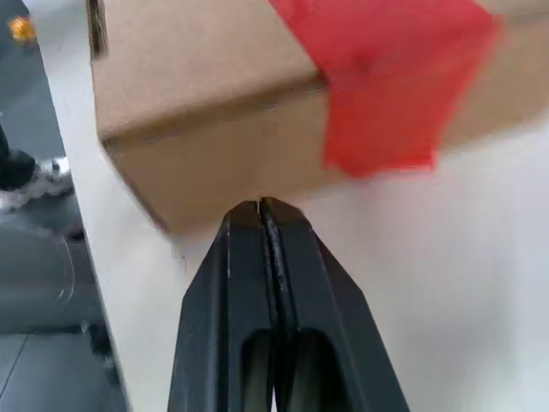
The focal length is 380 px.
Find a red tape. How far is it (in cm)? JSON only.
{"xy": [371, 59], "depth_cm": 9.3}
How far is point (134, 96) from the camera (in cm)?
9.7
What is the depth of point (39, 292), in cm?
36.8
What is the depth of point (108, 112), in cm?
9.4
